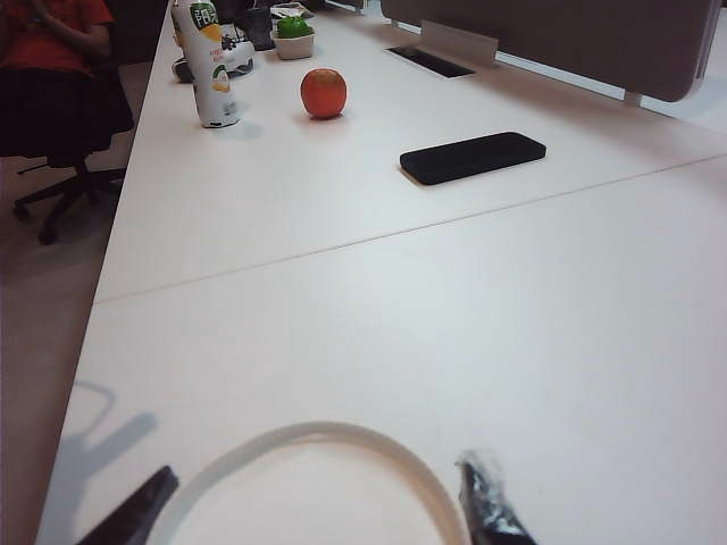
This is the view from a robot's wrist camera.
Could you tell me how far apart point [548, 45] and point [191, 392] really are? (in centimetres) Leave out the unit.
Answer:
79.5
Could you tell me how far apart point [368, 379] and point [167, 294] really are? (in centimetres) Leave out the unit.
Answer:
20.9
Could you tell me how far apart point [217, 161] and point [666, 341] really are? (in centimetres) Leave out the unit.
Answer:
58.7
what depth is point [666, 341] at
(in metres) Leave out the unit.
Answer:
0.341
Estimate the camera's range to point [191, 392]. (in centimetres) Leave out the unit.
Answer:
34.0
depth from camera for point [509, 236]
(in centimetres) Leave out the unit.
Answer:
47.3
